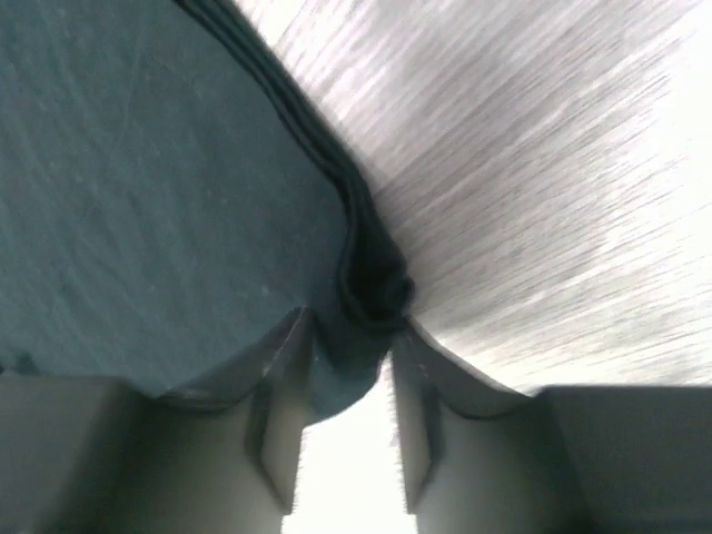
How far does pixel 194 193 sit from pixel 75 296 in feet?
0.439

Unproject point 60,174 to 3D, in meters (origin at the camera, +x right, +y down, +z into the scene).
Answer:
(-0.132, -0.041, 0.191)

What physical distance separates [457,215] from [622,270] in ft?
0.145

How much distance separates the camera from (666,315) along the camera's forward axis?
0.111 meters

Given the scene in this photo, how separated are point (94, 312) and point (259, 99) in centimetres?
17.7

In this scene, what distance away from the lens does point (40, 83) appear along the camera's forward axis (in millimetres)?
168

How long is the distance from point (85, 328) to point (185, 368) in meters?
0.077

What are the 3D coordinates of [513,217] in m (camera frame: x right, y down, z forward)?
(0.042, -0.013, 0.116)

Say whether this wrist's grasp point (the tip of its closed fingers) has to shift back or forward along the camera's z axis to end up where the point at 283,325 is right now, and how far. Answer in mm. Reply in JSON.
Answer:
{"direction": "back", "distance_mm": 26}

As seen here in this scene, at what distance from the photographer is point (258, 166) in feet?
0.462

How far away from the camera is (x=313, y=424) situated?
20.1cm

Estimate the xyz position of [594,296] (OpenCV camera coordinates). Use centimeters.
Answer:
(6.4, 0.8, 11.7)

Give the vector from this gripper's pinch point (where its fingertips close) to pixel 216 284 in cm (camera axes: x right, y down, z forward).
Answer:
(-5.6, -1.1, 3.0)

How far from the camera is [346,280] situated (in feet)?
0.465

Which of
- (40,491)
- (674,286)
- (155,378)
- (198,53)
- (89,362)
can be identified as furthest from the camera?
(89,362)

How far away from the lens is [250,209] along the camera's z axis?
0.152m

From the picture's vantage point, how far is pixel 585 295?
0.118 meters

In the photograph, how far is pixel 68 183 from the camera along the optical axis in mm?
192

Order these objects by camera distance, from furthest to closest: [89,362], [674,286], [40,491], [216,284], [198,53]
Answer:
1. [89,362]
2. [216,284]
3. [198,53]
4. [674,286]
5. [40,491]

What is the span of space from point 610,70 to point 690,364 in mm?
79

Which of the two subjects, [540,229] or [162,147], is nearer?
[540,229]

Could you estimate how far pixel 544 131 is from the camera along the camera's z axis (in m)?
0.103

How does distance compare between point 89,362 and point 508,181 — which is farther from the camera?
point 89,362

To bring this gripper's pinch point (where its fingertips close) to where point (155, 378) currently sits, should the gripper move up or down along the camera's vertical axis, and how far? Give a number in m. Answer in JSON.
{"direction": "down", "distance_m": 0.046}

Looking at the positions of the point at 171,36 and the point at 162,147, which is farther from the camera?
the point at 162,147

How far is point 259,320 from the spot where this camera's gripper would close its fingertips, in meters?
0.047

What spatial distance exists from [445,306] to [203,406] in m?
0.093
